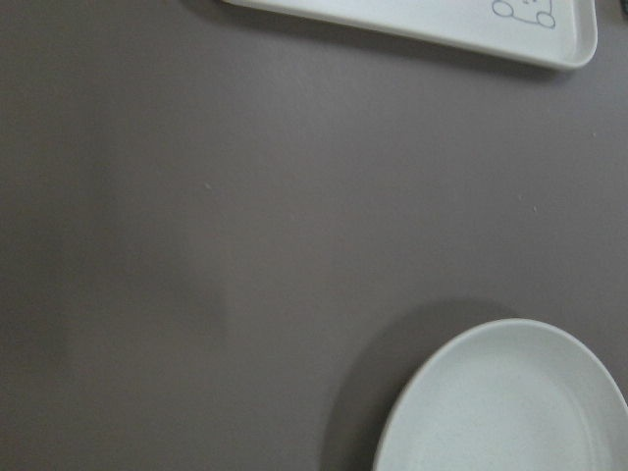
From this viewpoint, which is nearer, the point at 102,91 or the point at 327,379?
the point at 102,91

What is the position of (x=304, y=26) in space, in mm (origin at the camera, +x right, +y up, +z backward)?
(-6, 121, -261)

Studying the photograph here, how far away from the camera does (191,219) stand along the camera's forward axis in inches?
8.97

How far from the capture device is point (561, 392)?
11.20 inches

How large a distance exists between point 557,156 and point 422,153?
111 millimetres

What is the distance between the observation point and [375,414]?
249 mm

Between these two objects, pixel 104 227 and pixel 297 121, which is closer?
pixel 104 227

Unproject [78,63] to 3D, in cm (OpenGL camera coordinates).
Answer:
(-11.3, 8.4, -21.8)

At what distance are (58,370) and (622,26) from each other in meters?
0.450

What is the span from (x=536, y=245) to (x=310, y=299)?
0.162m

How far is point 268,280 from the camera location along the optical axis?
0.778 feet

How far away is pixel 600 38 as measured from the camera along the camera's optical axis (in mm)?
347

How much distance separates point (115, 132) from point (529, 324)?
0.248m

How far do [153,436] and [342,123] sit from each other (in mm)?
189

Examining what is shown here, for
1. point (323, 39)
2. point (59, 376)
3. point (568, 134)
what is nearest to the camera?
point (59, 376)

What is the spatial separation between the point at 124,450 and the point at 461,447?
7.06 inches

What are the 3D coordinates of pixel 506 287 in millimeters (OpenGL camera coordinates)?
(122, -31, -290)

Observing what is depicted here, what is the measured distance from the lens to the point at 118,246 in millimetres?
215

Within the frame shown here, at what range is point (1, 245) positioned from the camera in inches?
7.83

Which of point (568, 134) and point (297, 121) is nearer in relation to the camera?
point (297, 121)

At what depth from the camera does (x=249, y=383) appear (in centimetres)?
22.8

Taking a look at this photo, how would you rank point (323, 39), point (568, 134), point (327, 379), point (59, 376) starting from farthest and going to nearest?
point (568, 134) > point (323, 39) > point (327, 379) > point (59, 376)

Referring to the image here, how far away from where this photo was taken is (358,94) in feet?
0.878
